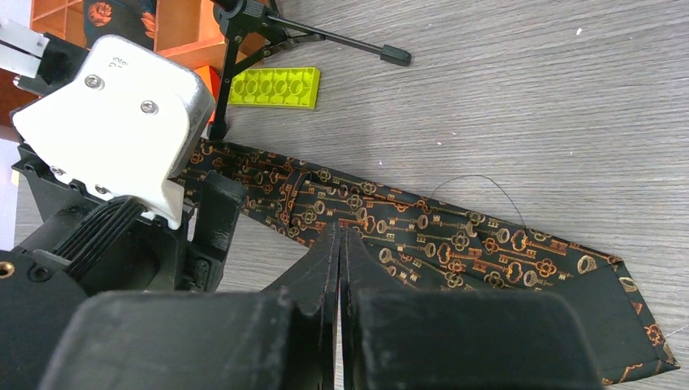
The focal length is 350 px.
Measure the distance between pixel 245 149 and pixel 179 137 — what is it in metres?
0.191

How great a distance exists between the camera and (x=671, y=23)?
0.189m

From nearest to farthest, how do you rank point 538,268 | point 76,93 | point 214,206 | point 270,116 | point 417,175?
point 76,93 → point 214,206 → point 538,268 → point 417,175 → point 270,116

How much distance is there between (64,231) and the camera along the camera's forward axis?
6.08 inches

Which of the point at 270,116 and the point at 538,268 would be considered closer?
the point at 538,268

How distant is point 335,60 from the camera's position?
286 millimetres

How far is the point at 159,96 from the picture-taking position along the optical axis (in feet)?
0.414

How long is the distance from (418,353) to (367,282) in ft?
0.186

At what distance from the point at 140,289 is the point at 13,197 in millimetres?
601

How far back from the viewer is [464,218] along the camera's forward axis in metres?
0.224

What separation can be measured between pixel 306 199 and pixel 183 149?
145 millimetres

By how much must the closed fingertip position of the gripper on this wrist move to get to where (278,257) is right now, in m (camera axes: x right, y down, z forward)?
(-0.055, 0.036, 0.152)

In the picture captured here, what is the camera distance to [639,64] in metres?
0.194

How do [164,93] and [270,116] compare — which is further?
[270,116]

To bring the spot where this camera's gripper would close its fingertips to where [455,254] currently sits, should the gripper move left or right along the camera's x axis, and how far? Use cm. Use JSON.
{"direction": "right", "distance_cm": 7.2}

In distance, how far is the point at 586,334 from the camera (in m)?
0.193

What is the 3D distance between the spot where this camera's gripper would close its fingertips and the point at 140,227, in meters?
0.100

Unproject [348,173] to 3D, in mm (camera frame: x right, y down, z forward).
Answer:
(2, -18, 275)

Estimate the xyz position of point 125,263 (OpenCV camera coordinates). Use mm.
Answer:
(-104, 32, 164)

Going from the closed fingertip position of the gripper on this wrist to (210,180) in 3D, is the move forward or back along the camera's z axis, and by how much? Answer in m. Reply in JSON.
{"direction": "forward", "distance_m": 0.028}

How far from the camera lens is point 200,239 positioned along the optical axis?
0.205 m

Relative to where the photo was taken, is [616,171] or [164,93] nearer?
[164,93]

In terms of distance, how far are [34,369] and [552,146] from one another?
246mm

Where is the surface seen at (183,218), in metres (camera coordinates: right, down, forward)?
(-0.080, 0.011, 0.171)

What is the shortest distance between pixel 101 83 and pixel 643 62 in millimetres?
263

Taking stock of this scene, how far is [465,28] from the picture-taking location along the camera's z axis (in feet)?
0.786

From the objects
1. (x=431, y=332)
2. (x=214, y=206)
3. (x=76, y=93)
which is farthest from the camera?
(x=214, y=206)
